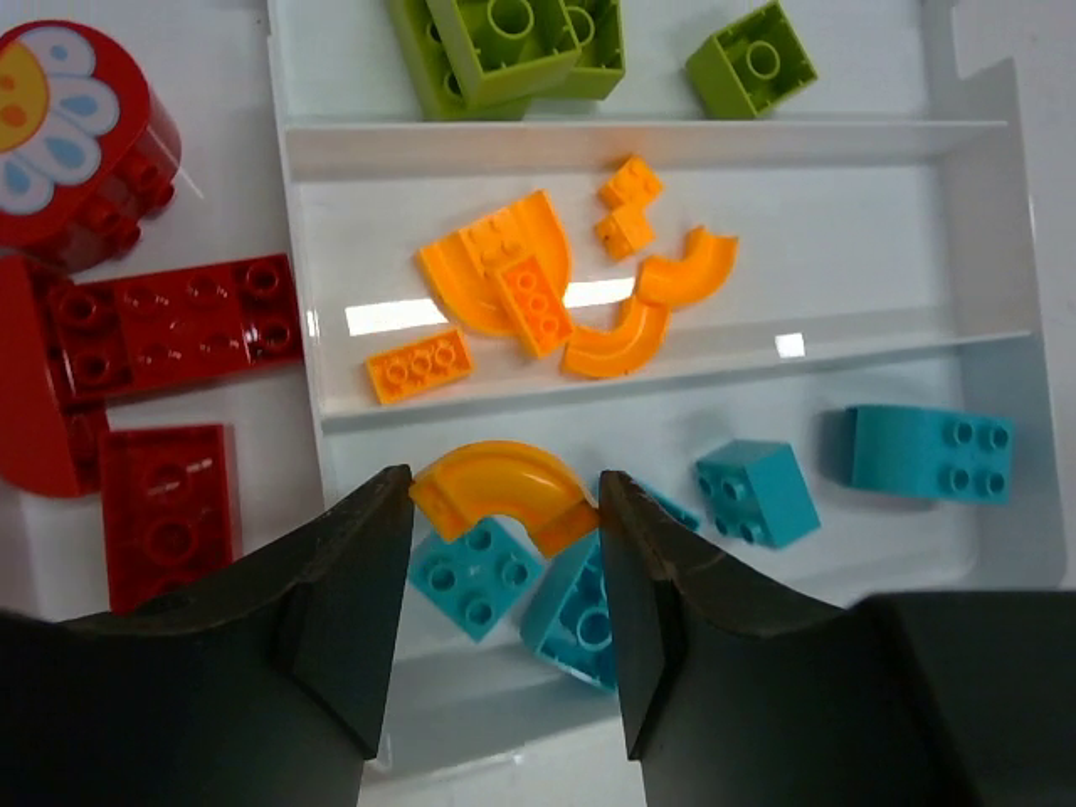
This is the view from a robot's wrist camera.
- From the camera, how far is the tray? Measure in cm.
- 22.8 cm
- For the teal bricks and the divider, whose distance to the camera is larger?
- the divider
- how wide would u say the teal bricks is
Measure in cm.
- 3.3 cm
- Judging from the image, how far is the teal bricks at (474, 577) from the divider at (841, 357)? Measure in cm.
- 16.4 cm
